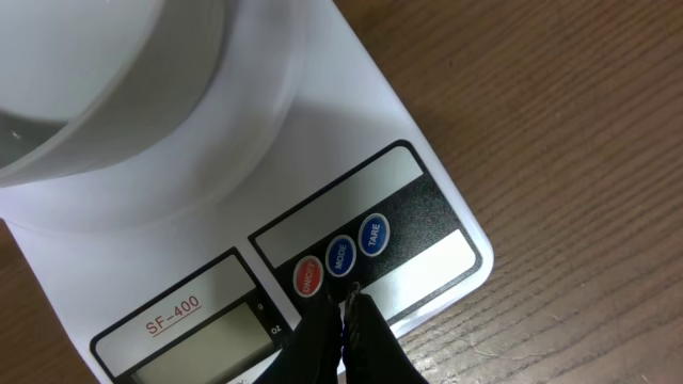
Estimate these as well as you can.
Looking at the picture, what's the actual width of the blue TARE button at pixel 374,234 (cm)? Roughly 1.1cm.
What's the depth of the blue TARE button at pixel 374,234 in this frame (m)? 0.126m from the camera.
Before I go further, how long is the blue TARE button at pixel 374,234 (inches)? Estimated 0.6in.
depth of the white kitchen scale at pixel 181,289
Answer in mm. Maybe 127mm.
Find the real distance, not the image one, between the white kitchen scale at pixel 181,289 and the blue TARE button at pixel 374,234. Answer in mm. ~73mm
